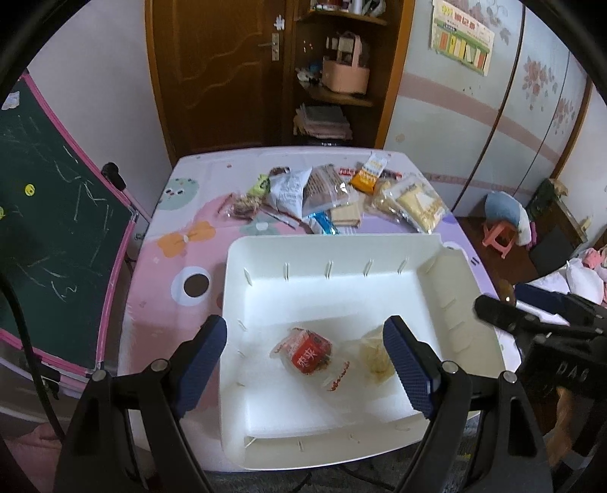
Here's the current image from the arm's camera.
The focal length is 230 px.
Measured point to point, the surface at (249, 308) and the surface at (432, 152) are 121.9 cm apart.
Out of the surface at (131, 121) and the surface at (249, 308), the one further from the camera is the surface at (131, 121).
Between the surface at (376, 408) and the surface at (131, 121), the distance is 148.7 cm.
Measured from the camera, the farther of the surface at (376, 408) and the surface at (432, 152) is the surface at (432, 152).
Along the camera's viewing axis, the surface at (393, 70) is 64.9 cm out.
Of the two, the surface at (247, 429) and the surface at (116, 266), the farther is the surface at (116, 266).
